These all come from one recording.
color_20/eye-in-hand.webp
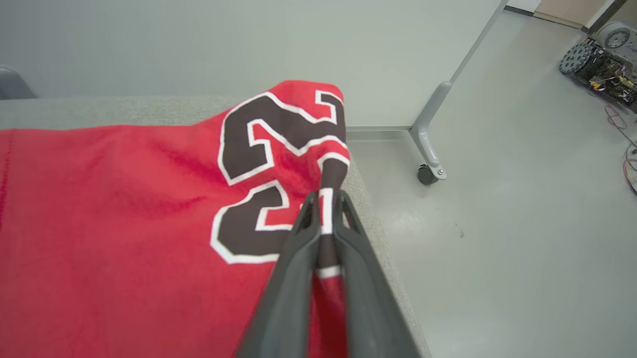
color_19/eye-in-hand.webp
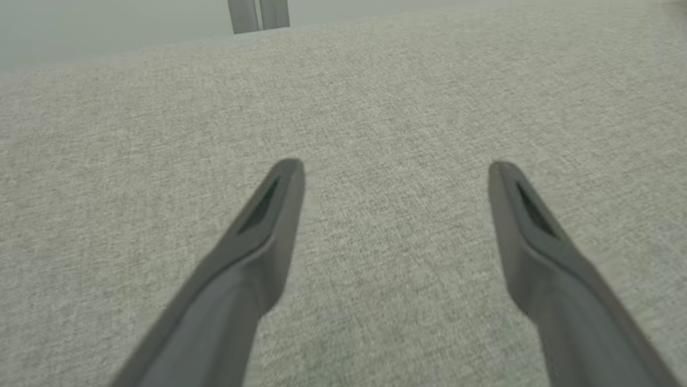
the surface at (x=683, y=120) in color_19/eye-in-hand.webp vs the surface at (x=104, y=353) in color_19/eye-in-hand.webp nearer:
the surface at (x=104, y=353) in color_19/eye-in-hand.webp
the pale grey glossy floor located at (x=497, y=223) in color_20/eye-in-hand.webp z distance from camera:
71cm
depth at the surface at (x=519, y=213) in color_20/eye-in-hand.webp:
75cm
